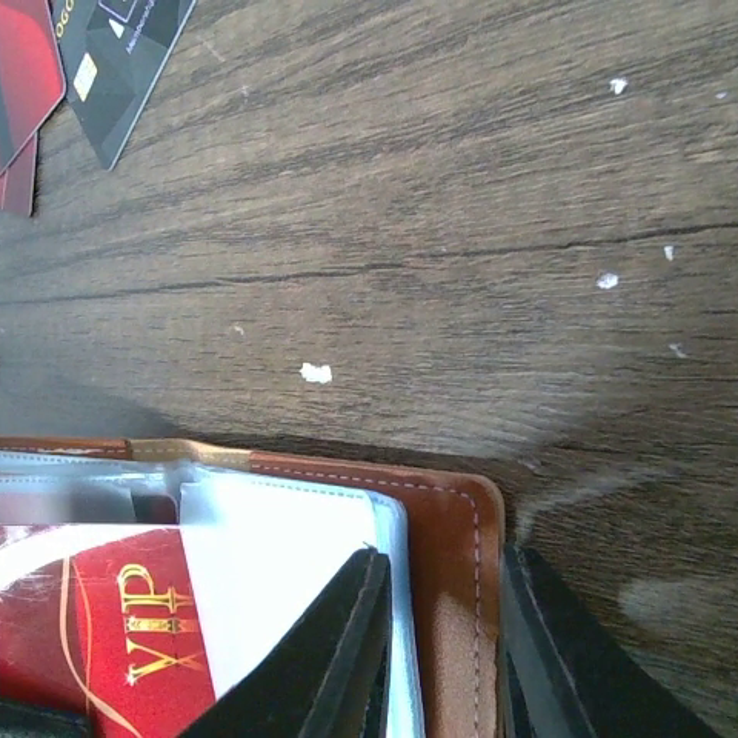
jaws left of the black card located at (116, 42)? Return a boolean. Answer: false
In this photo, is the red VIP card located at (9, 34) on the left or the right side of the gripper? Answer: left
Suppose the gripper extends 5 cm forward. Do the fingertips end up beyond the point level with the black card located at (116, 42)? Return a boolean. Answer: false
